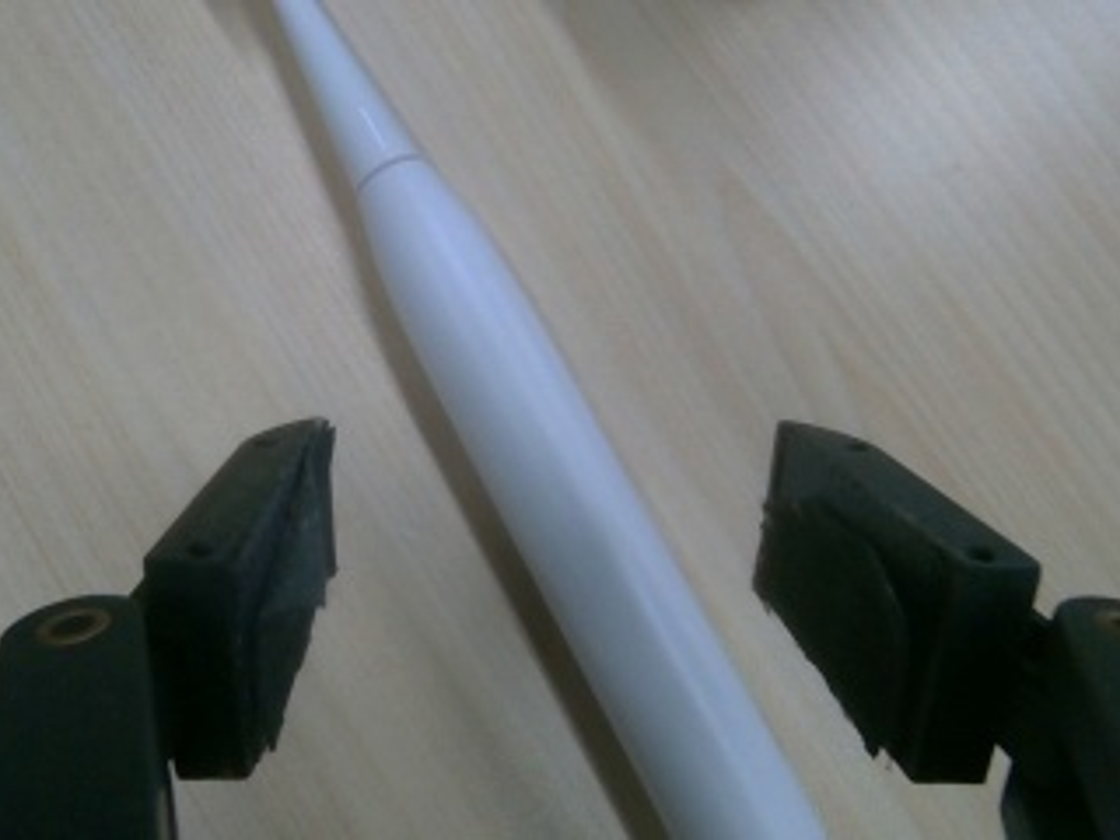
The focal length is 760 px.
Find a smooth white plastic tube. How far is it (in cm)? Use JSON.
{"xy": [652, 656], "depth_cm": 13.6}
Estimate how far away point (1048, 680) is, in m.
0.065
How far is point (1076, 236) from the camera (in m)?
0.211
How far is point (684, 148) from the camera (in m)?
0.189
